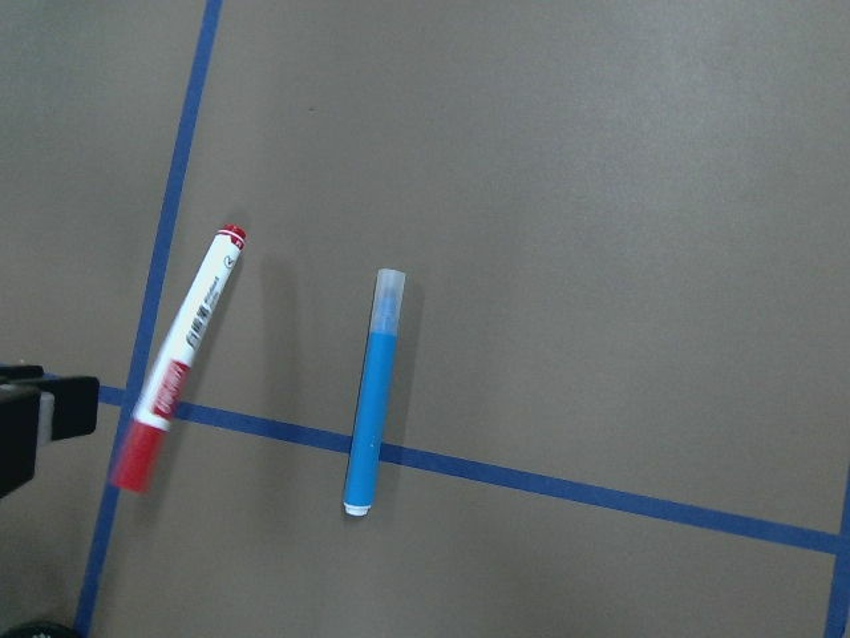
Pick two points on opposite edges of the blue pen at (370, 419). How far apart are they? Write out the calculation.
Physical size ≈ 13.3 cm
Edges: (356, 514), (393, 269)
Apparent size = √((393 − 356)² + (514 − 269)²) = 248 px
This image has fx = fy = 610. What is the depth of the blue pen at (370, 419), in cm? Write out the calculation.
Distance from the camera = focal length × physical size ÷ apparent size = 610 × 13.3 ÷ 248 = 32.7 cm
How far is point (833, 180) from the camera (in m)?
0.327
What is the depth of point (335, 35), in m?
0.367
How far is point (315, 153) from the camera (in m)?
0.361
